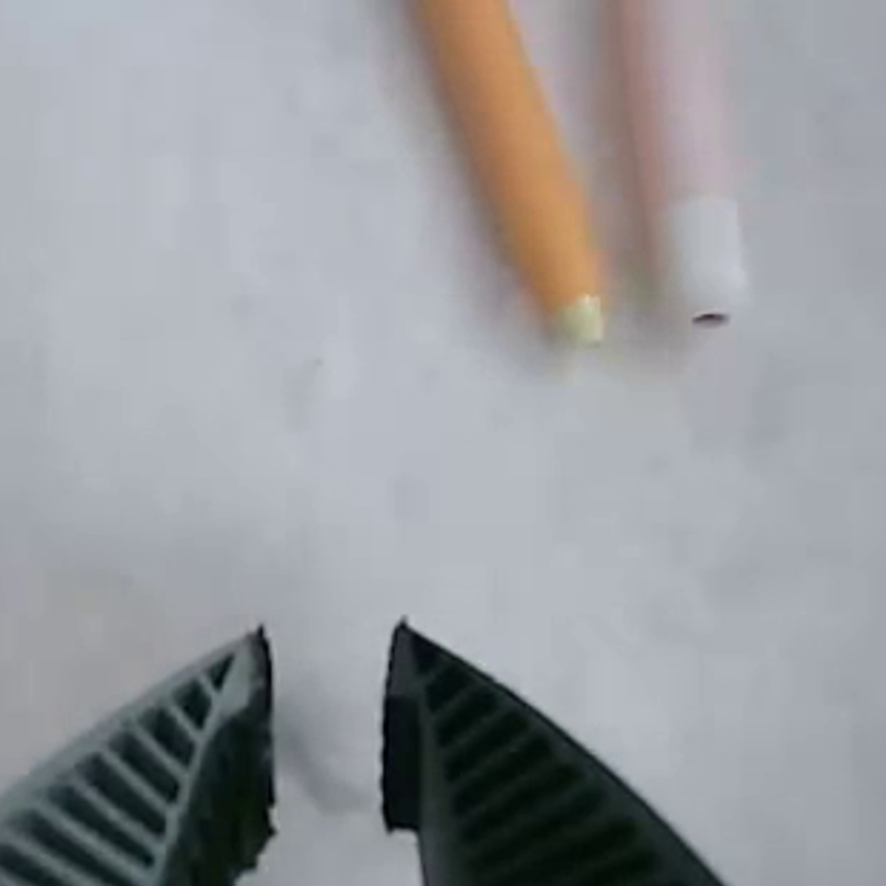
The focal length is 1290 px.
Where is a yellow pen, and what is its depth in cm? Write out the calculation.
Location: (510, 118)
Edges: (431, 52), (514, 20)
Apparent span = sqrt((514 - 431)^2 + (52 - 20)^2) = 89 px
Actual span ≈ 1.3 cm
Depth = focal length * actual span / apparent span = 1290 * 1.3 / 89 = 18.8 cm
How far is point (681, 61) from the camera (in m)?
0.183
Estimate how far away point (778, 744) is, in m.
0.154
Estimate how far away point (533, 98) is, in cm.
18.1
